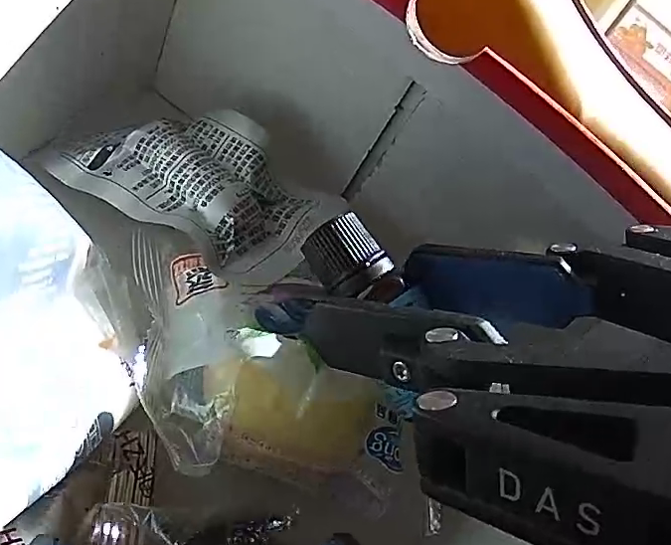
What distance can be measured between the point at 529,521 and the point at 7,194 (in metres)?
0.14

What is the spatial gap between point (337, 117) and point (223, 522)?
0.484 ft

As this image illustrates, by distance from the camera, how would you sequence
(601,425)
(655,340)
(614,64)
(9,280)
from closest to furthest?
1. (601,425)
2. (655,340)
3. (9,280)
4. (614,64)

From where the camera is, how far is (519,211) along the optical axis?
0.813 ft

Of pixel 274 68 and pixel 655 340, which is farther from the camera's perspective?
pixel 274 68

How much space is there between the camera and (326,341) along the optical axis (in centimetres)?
17.6

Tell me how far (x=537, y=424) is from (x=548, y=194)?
0.13 meters

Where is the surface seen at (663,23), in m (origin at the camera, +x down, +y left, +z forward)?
(-0.725, -0.959, 1.912)

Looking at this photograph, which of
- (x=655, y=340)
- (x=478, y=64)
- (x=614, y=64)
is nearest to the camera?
(x=655, y=340)

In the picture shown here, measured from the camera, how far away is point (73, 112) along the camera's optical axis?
26.6 centimetres

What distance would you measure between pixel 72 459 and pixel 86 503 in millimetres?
17

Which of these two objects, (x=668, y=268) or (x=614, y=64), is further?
(x=614, y=64)

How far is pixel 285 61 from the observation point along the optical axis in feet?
0.87

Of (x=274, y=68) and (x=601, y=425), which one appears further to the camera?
(x=274, y=68)

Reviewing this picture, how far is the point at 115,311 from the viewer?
20.7cm

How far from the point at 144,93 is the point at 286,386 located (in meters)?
0.16

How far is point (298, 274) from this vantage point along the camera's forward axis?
0.23 meters

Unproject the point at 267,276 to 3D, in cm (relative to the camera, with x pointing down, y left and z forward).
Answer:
(0.1, 2.0, 22.6)

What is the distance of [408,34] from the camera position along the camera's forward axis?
0.764ft

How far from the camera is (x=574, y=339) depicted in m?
0.14

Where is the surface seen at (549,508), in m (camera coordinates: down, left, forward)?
(0.036, -0.035, 0.111)

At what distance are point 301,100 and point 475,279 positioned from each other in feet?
0.36

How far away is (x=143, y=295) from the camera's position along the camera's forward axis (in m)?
0.21
